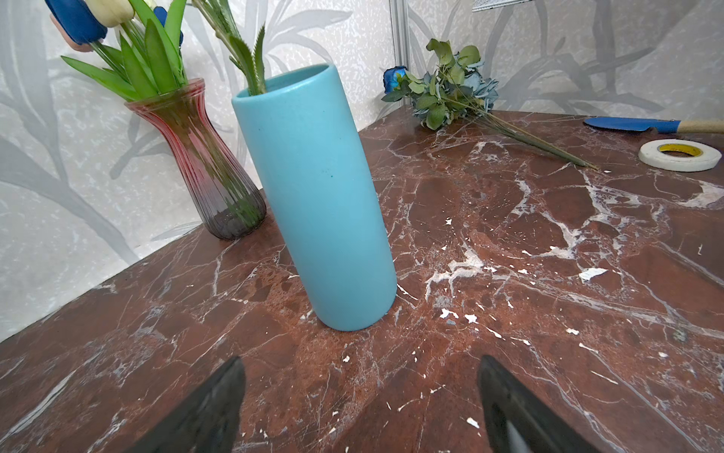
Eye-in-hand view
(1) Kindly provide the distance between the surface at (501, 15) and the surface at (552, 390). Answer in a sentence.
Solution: As the crow flies, the surface at (501, 15) to the surface at (552, 390) is 69.6 cm.
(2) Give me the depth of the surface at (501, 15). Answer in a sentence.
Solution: In this image, the depth of the surface at (501, 15) is roughly 57.1 cm.
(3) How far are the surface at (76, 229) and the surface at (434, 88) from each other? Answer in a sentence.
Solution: Measured point to point, the surface at (76, 229) and the surface at (434, 88) are 71.4 cm apart.
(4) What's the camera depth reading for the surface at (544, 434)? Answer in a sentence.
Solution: The camera is separated from the surface at (544, 434) by 6.0 cm.
